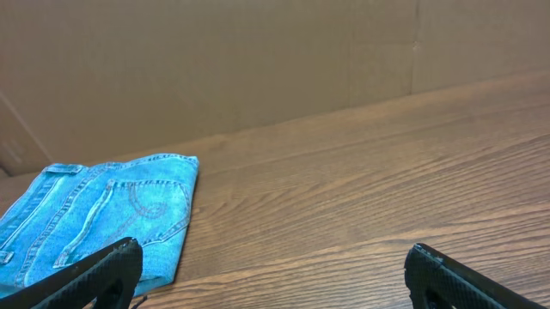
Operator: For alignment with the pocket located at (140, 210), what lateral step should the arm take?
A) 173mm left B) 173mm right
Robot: A
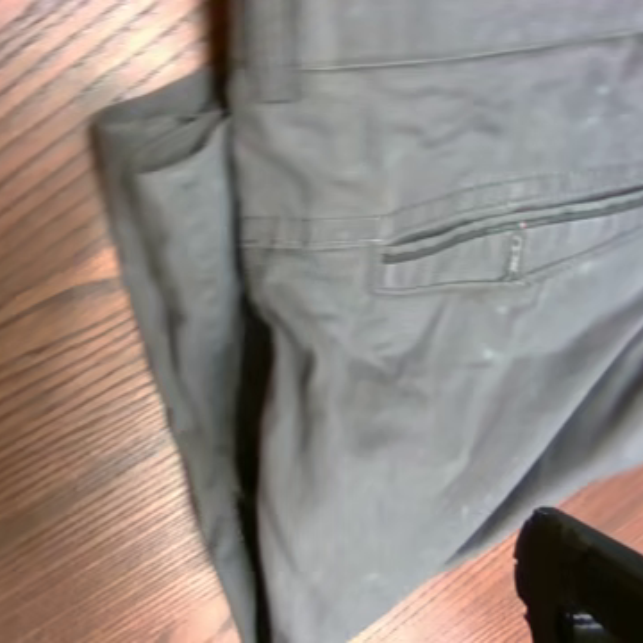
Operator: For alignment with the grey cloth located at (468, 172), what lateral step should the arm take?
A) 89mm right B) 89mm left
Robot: A
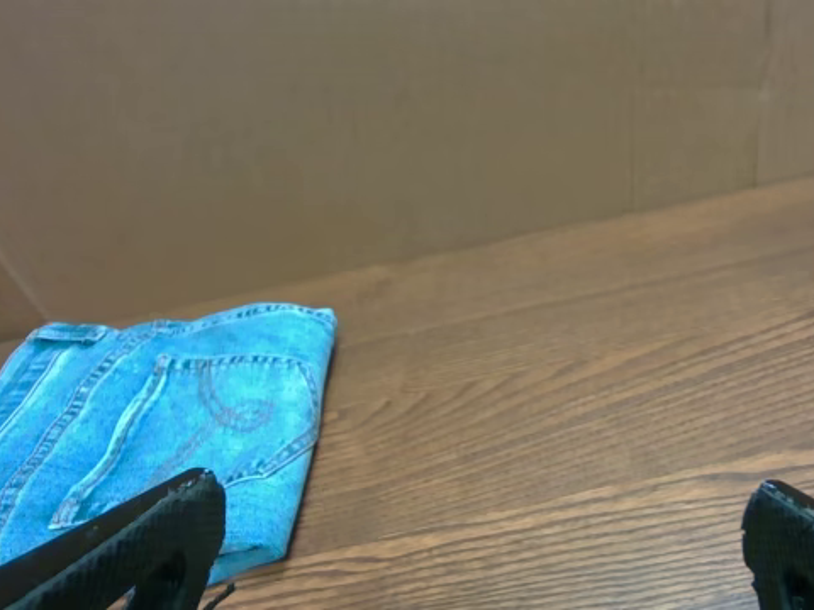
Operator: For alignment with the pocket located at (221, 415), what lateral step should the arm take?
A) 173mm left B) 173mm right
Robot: A
